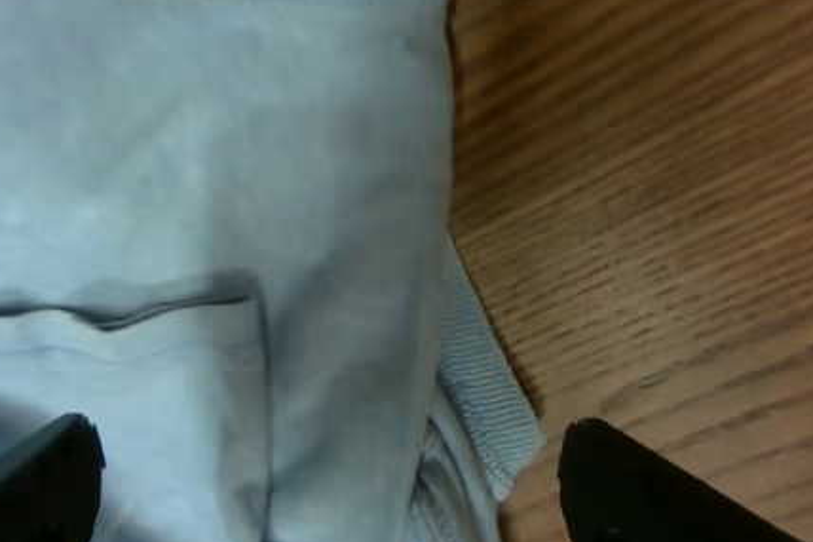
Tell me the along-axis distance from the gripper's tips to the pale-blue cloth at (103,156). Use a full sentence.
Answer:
Projected onto the approach axis, the distance from the fingertips to the pale-blue cloth comes to 4.3 cm.
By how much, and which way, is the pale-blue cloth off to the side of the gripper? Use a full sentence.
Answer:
The left/right displacement of the pale-blue cloth relative to the tool tip is 4.4 cm to the left.
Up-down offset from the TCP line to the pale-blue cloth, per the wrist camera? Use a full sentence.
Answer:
Measured in the wrist cam image, the pale-blue cloth's vertical distance from the end effector's aim line is 3.3 cm up.
